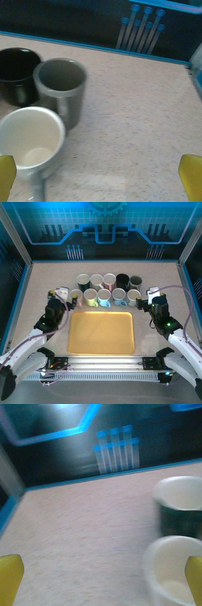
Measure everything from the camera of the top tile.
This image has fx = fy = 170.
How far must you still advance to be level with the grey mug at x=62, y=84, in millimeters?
Something like 210mm.
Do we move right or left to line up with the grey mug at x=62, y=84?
Left, judging by the image.
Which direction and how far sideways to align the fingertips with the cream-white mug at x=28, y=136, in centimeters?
It comes to 10.6cm left.
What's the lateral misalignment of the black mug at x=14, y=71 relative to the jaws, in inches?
Estimate: 6.0in left.
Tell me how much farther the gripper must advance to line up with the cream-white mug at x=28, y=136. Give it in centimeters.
Estimated 14.1cm.
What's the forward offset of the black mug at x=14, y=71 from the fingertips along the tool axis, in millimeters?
231mm more.
